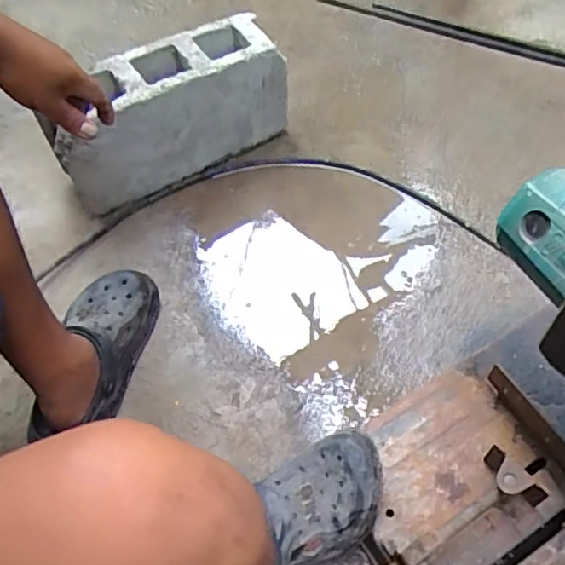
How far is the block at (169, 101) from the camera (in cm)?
99.2
